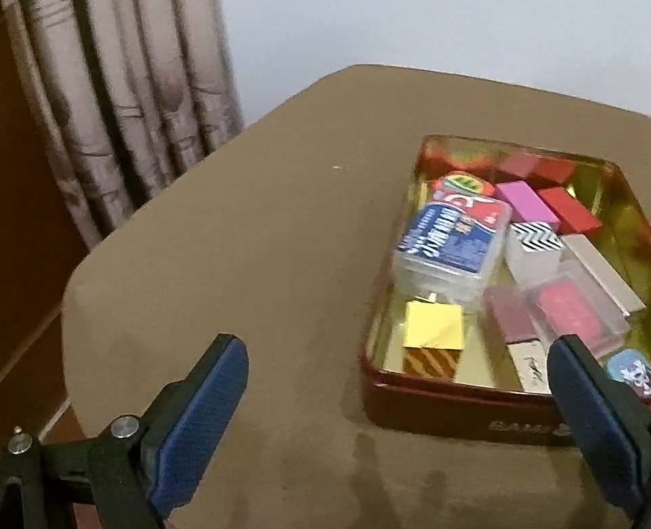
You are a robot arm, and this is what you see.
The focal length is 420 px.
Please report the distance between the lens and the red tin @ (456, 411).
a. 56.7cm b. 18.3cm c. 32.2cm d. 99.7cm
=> b. 18.3cm
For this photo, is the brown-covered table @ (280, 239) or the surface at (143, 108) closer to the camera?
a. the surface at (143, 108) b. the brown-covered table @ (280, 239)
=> b. the brown-covered table @ (280, 239)
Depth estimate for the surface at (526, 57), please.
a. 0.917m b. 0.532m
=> b. 0.532m
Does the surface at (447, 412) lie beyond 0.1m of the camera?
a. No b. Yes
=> b. Yes
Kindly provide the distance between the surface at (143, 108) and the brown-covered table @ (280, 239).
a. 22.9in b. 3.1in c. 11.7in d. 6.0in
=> a. 22.9in
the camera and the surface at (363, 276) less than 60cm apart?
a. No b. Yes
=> b. Yes
